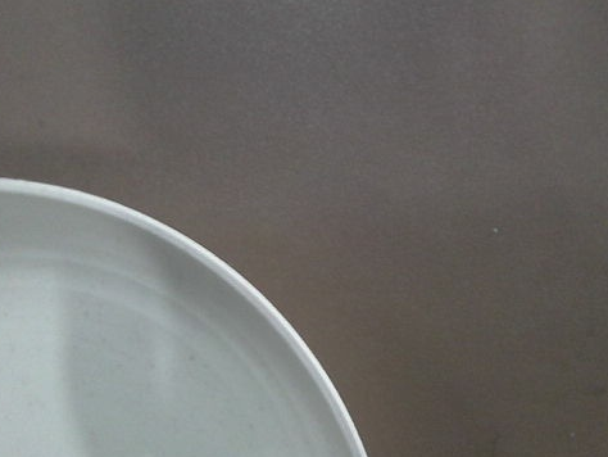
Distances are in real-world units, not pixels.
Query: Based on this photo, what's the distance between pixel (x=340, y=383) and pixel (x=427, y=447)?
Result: 1.2 inches
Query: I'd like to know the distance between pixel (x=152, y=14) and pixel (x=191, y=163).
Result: 1.7 inches
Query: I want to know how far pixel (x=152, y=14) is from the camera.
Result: 6.8 inches
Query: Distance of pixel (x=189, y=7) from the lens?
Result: 6.8 inches
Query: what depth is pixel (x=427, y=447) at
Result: 6.6 inches
